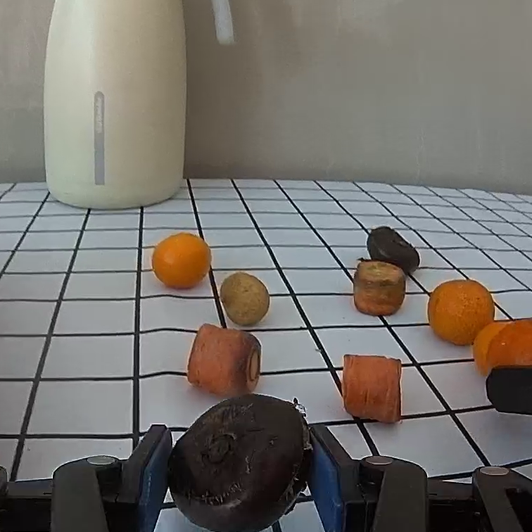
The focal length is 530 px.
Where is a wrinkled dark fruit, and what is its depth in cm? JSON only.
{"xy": [386, 245], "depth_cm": 35.6}
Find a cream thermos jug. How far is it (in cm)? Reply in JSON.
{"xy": [117, 32], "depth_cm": 38.7}
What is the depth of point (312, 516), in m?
0.175
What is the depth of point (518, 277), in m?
0.383
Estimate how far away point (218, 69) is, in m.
0.539
